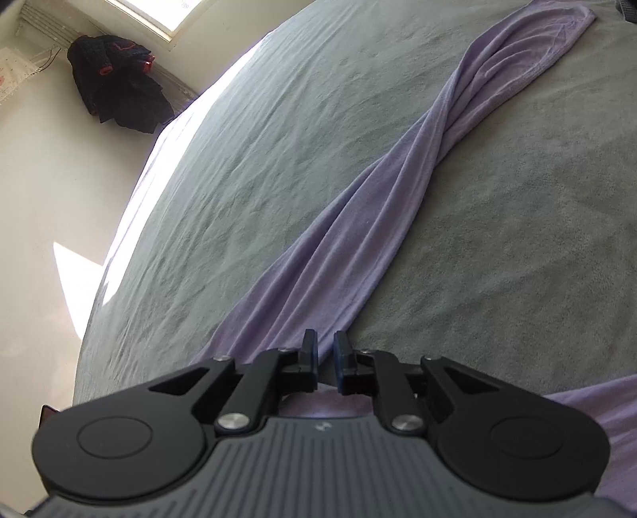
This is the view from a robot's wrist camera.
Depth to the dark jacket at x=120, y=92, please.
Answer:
Approximately 1548mm
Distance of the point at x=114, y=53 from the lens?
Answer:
Approximately 1377mm
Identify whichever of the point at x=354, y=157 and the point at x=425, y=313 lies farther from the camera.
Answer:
The point at x=354, y=157
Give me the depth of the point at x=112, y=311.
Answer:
Approximately 617mm
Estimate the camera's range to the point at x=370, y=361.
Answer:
Approximately 94mm
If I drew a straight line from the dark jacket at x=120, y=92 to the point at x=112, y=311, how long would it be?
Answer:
Approximately 1946mm
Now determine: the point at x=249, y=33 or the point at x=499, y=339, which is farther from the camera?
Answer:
The point at x=249, y=33
